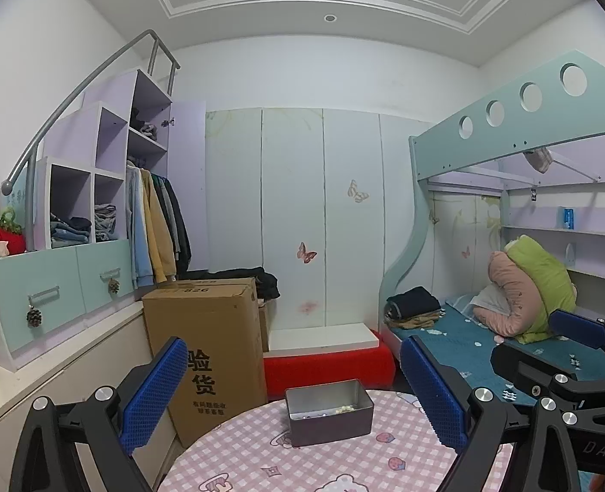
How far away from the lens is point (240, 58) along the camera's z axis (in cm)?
156.3

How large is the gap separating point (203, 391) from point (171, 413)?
0.257m

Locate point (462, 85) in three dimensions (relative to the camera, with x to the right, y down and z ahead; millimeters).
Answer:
(1403, -1432, 1710)

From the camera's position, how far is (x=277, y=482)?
272mm

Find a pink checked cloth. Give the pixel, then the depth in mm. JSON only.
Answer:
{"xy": [278, 471], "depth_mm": 297}

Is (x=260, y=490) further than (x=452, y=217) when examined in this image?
No

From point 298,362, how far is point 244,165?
1.234m

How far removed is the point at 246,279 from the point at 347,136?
1.148 meters

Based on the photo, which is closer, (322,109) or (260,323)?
(260,323)

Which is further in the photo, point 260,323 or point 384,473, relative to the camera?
point 260,323

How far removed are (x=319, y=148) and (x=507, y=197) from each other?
5.352ft

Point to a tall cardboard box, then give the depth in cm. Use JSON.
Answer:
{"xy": [209, 355], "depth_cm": 94.6}

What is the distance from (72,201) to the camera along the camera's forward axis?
74.6 cm

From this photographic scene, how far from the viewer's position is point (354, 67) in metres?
1.638

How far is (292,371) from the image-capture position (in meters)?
1.351

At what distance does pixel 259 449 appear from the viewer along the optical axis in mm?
347

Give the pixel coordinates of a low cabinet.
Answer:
(15, 389)

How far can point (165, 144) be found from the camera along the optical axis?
146.1cm

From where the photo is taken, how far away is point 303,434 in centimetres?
35.3

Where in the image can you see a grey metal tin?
(329, 411)

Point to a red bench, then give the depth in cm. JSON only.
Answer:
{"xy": [329, 363], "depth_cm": 136.9}

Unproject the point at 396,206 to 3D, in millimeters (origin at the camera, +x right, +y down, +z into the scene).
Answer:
(635, -274, 1716)
